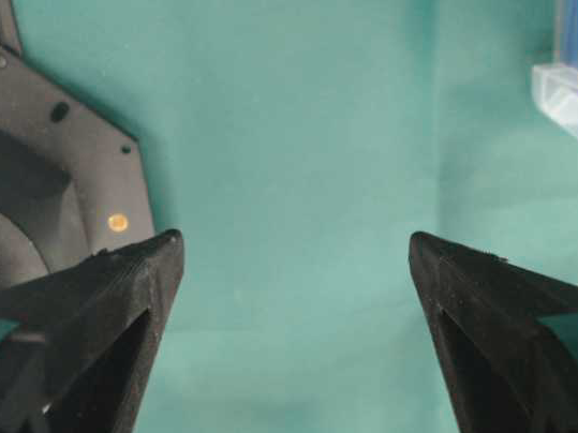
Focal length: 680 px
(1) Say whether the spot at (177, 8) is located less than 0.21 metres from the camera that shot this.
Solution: No.
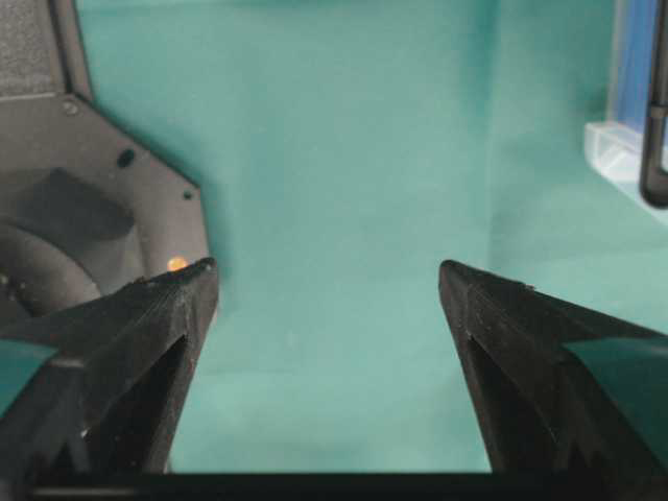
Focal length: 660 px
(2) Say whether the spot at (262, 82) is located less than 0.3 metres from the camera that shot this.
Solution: No.
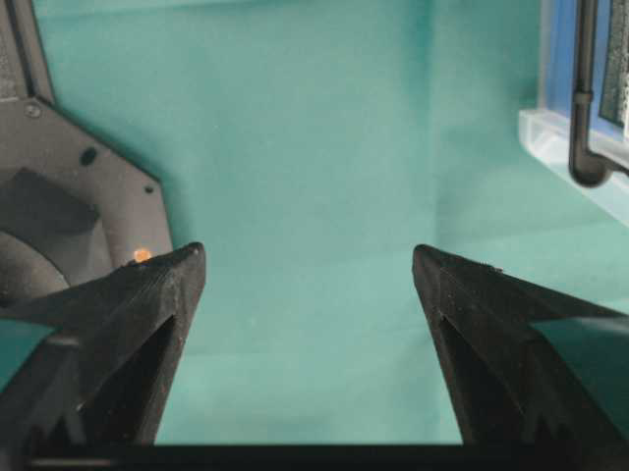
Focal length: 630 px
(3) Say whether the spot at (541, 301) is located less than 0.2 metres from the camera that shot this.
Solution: Yes.
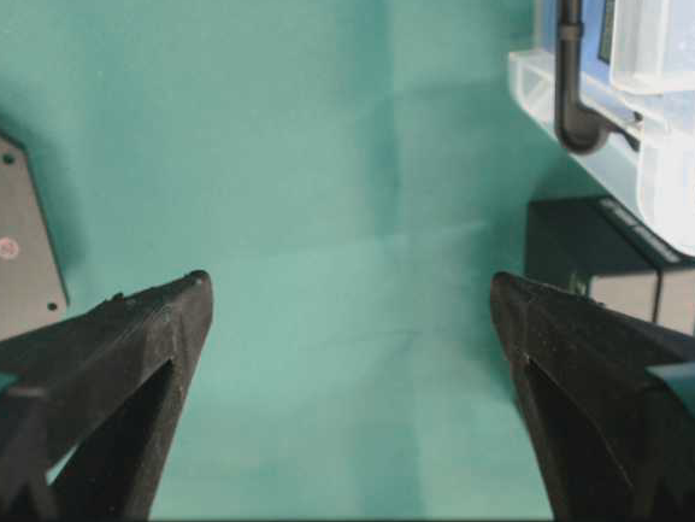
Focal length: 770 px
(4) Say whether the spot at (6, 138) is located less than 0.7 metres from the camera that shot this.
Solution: Yes.
